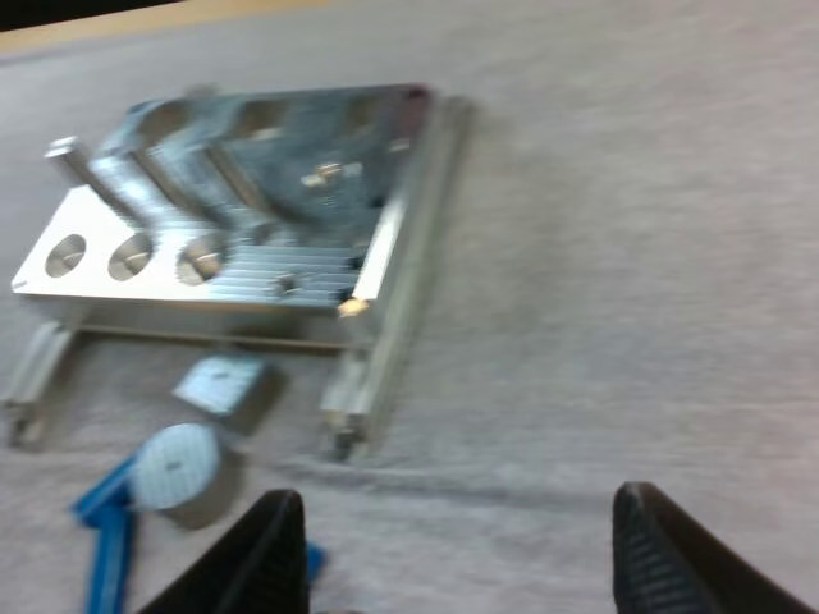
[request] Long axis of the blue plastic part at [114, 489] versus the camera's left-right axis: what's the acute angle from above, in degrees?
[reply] 41
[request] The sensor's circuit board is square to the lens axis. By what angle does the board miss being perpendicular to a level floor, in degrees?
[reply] 49
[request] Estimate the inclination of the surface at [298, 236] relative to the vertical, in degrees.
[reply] 90
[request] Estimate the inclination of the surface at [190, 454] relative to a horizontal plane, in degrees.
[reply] 0
